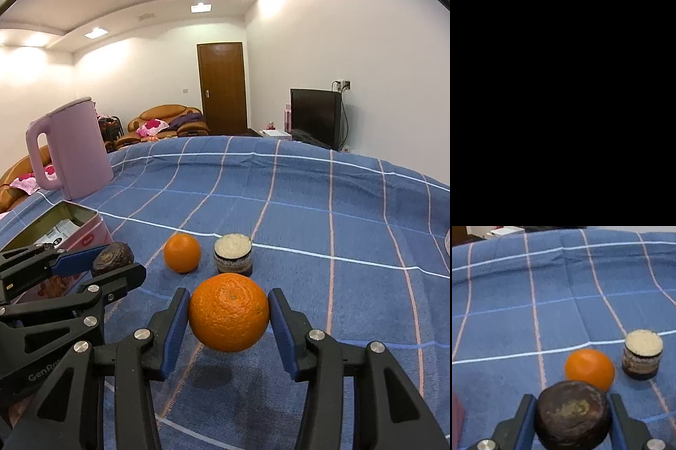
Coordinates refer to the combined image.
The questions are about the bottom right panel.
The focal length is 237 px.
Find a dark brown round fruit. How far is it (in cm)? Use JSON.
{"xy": [574, 418], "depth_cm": 10.0}
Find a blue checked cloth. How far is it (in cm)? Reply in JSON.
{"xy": [539, 317], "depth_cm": 27.0}
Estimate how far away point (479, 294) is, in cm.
30.7
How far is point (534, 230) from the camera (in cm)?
184.4
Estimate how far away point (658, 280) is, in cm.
33.0
